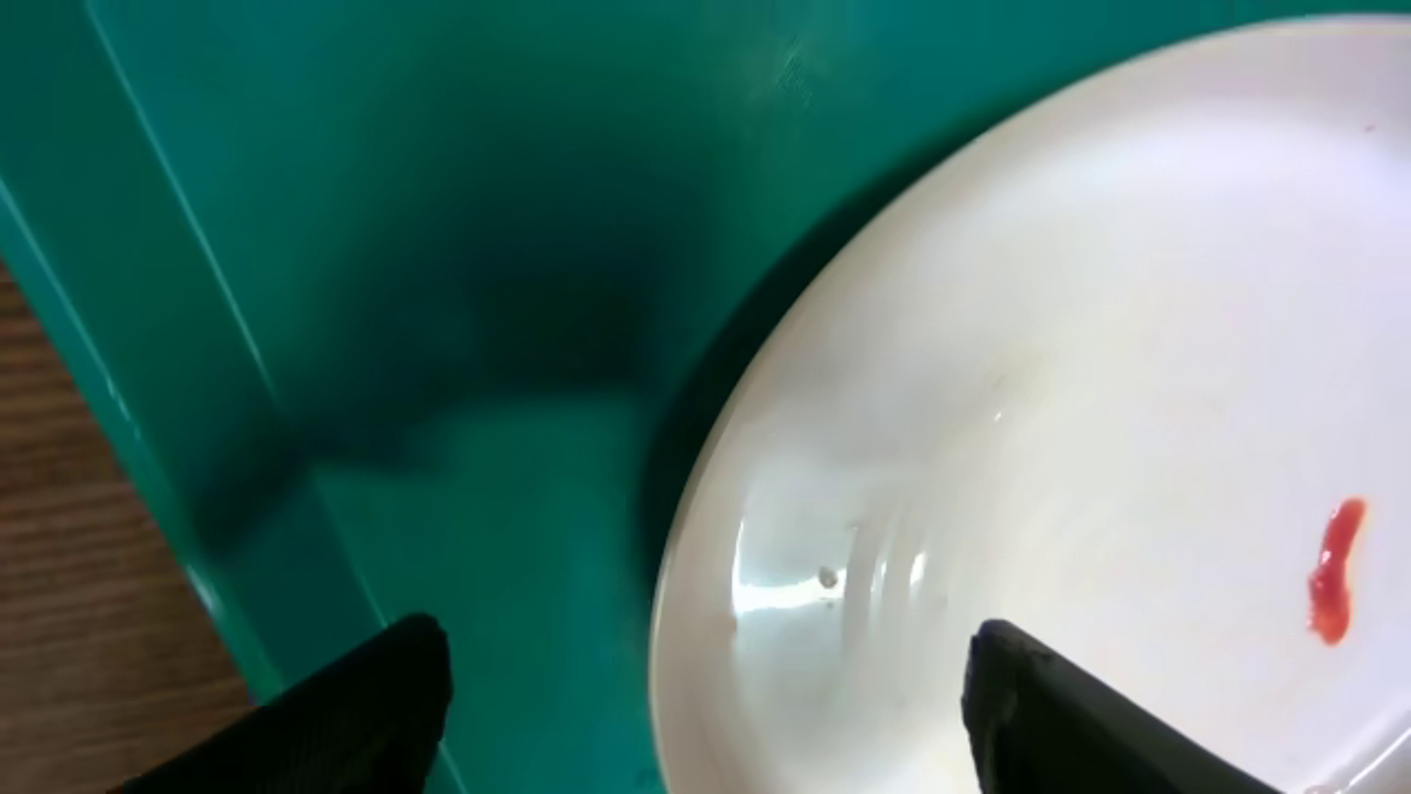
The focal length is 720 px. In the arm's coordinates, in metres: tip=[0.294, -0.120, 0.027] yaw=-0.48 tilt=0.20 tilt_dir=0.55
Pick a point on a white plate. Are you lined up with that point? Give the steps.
White plate: at (1070, 404)
Where the gripper would land: (685, 544)
Gap right in the picture ≈ 0.068 m
Gap up in the picture ≈ 0.024 m
Picture right, in the arm's axes = (cos(yaw), sin(yaw)) = (cos(-0.48), sin(-0.48)) = (0.887, -0.462)
Picture up, in the arm's axes = (-sin(yaw), cos(yaw)) = (0.462, 0.887)
Move = gap right · picture right + gap up · picture up = 0.068 · (0.887, -0.462) + 0.024 · (0.462, 0.887) = (0.071, -0.010) m
Target = tip + move = (0.294, -0.120) + (0.071, -0.010) = (0.365, -0.130) m
Distance to move = √(0.071² + (-0.010)²) = 0.072 m
Lined up (within 0.02 m)? 0.072 ≥ 0.02, so no
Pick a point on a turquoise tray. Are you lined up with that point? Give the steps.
Turquoise tray: at (419, 234)
Where the gripper would land: (685, 544)
Gap right in the picture ≈ -0.040 m
Gap up in the picture ≈ 0.053 m
Picture right, in the arm's axes = (cos(yaw), sin(yaw)) = (cos(-0.48), sin(-0.48)) = (0.887, -0.462)
Picture up, in the arm's axes = (-sin(yaw), cos(yaw)) = (0.462, 0.887)
Move = gap right · picture right + gap up · picture up = -0.040 · (0.887, -0.462) + 0.053 · (0.462, 0.887) = (-0.011, 0.065) m
Target = tip + move = (0.294, -0.120) + (-0.011, 0.065) = (0.283, -0.055) m
Distance to move = √((-0.011)² + 0.065²) = 0.066 m
Lined up (within 0.02 m)? 0.066 ≥ 0.02, so no
